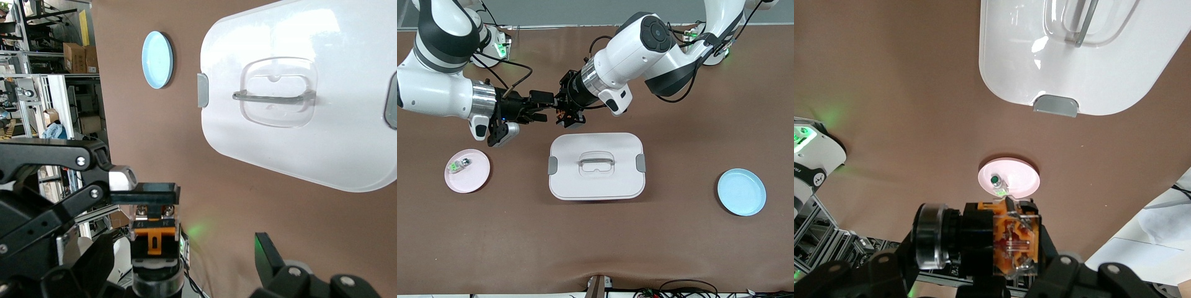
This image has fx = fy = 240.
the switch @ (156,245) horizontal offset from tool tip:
Left: 1.5 cm.
